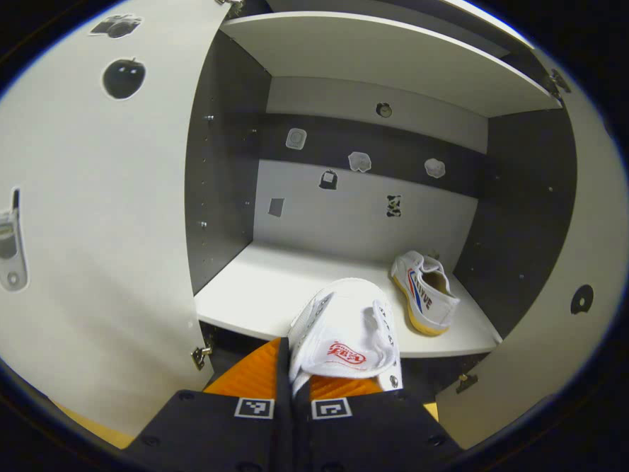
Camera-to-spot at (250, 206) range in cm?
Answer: 44.8 cm
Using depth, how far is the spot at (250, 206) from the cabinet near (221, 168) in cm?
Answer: 16.3 cm
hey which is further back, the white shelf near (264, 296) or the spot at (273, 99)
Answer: the spot at (273, 99)
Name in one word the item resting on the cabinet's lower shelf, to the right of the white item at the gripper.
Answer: Shoe
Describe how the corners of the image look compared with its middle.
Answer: Dark, nearly black
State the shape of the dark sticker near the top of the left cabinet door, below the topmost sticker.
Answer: Apple-shaped
